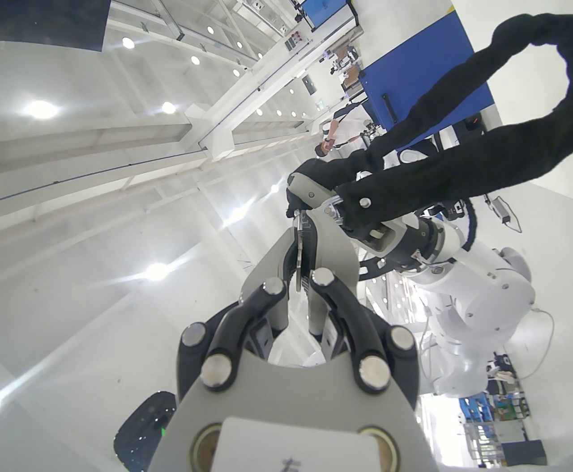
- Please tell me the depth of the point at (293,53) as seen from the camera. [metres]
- 4.16 m
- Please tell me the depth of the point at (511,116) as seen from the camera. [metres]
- 0.39 m
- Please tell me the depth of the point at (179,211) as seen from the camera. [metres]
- 3.79 m
